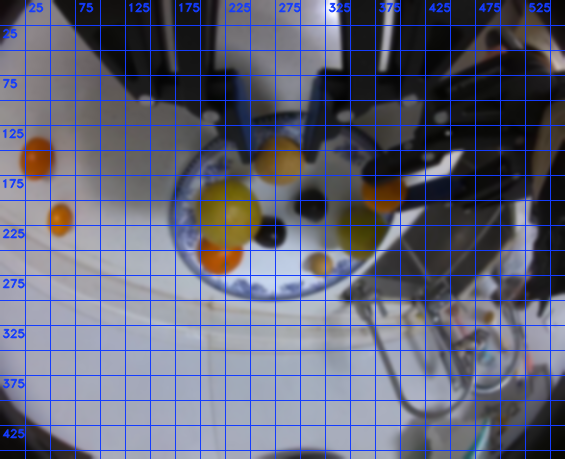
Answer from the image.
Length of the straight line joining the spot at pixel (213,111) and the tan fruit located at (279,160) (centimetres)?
I get 4.4 centimetres.
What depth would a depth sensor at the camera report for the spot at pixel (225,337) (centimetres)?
Estimated at 25.6 centimetres.
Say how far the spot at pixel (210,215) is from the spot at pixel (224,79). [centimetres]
Estimated: 9.2 centimetres.
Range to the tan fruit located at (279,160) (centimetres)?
The depth is 10.8 centimetres.
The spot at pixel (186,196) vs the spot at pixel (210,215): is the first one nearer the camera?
nope
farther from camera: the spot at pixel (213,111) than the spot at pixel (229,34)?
nope
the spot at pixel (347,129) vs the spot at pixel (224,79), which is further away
I'd go with the spot at pixel (347,129).
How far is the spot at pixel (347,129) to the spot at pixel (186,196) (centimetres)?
About 13.4 centimetres apart.
